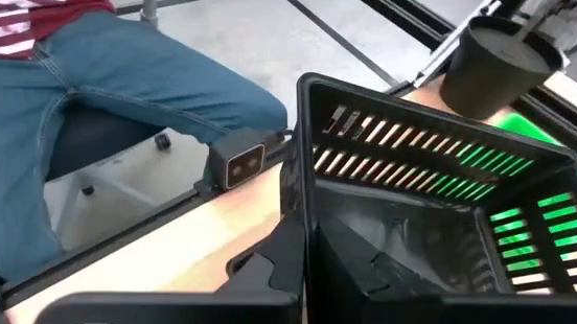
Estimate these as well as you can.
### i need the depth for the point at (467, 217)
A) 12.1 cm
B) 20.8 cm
B

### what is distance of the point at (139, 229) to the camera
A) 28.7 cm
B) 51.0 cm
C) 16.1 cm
A

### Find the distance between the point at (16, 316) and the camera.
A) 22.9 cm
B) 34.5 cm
A

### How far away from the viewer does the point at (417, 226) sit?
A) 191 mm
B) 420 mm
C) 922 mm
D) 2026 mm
A

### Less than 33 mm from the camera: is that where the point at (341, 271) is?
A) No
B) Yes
A

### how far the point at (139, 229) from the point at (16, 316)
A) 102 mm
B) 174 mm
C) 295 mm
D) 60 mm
A

